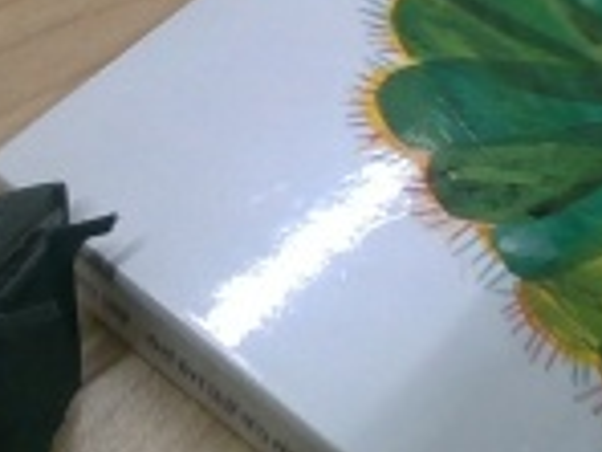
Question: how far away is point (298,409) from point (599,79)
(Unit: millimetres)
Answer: 69 mm

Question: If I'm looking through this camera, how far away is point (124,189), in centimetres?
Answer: 9.7 cm

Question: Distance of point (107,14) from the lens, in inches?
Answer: 5.5 in

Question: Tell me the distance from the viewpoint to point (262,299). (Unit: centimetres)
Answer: 9.2 cm

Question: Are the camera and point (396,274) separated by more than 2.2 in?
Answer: yes

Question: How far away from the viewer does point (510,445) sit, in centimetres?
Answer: 8.8 cm

